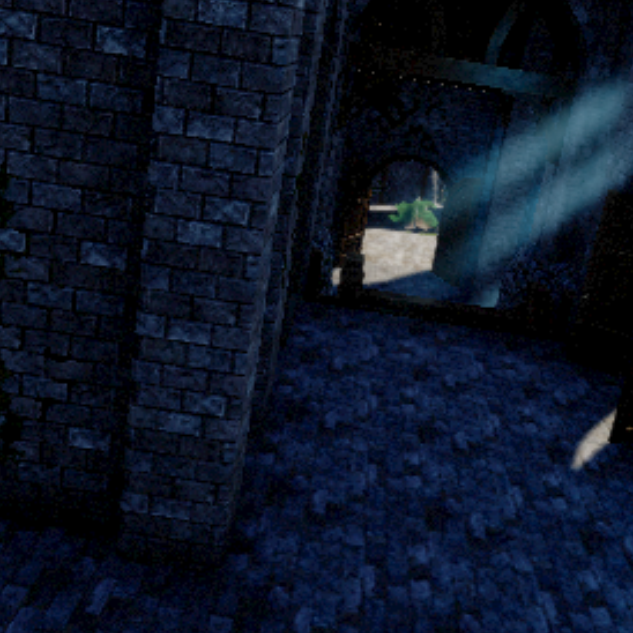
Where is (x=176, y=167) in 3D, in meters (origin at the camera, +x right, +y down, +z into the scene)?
(-0.93, -1.03, 4.99)

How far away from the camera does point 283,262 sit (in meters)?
7.22

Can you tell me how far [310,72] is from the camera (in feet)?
21.6

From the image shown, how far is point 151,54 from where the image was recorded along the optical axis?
16.4ft

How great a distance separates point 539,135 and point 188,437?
1592 cm

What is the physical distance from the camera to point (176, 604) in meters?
5.85

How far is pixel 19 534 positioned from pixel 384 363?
5129 millimetres

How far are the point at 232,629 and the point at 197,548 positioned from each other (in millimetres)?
698

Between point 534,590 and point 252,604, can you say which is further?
point 534,590

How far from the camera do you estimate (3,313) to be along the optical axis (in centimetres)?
583

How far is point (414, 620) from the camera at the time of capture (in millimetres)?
5972

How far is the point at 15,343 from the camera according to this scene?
592 centimetres

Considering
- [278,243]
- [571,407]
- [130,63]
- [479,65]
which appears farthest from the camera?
[479,65]

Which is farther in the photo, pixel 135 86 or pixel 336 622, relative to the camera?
pixel 336 622

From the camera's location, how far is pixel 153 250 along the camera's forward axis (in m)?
5.23

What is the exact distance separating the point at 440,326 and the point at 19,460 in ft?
22.7

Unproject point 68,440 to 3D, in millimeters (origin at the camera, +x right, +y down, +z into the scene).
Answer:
(-1950, 934, 6201)

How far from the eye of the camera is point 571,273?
1301 centimetres

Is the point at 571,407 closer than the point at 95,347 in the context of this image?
No

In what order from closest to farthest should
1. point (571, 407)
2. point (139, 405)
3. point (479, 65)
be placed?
1. point (139, 405)
2. point (571, 407)
3. point (479, 65)

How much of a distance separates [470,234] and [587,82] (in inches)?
428

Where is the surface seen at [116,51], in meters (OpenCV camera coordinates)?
(-1.36, -1.84, 5.02)

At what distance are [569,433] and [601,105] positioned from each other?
6.69 m
